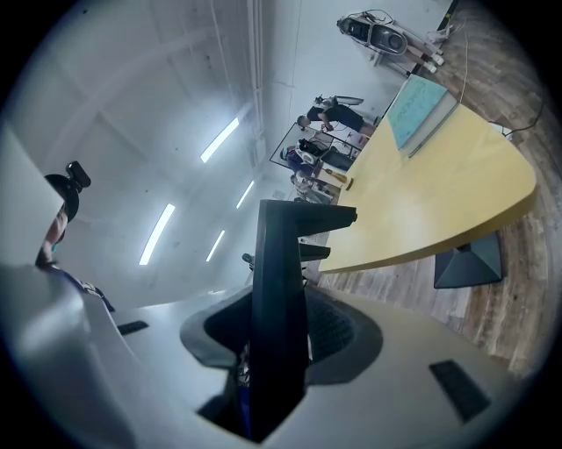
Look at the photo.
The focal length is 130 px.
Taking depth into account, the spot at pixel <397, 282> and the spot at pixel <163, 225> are 313 cm apart.
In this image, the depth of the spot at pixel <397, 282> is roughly 74 cm.
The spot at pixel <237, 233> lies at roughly 518 cm from the camera.
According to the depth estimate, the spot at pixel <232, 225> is 527 cm from the camera.
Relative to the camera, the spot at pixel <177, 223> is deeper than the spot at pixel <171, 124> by 122 cm.
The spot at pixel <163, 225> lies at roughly 187 cm from the camera.
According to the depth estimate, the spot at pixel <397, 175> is 25 cm from the camera.
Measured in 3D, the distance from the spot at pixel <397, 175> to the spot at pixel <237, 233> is 535 cm.
